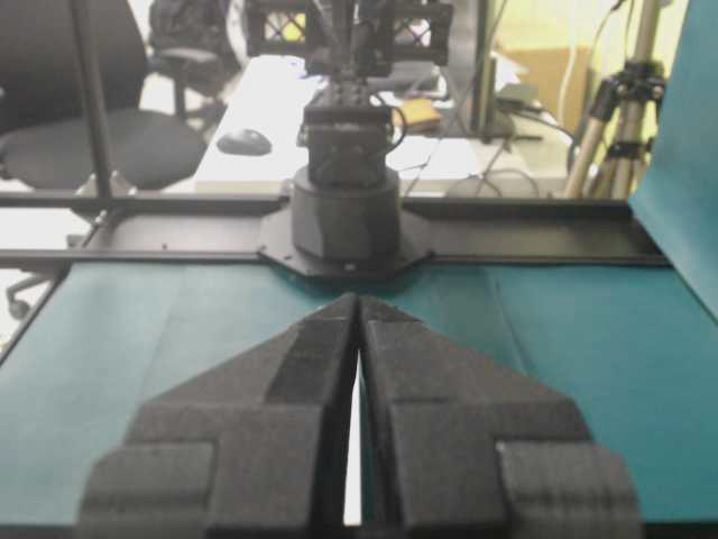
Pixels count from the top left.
The distance between the lens and point <174, 309> is 62.9 centimeters.
When point <39, 104> and point <157, 273> are compared by camera distance, the farther is point <39, 104>.
The Euclidean distance from point <174, 309> to point <39, 104> measures 127.0 centimeters.
As the crow flies, point <706, 437> to point <484, 330> is 18.2 centimeters.
Depth comparison of point <706, 437> and point <572, 225>: the farther is point <572, 225>.
The distance separating point <157, 273> and point <22, 56> is roughly 117.7 centimeters.
The camera is separated from point <22, 56> by 161.2 centimeters.
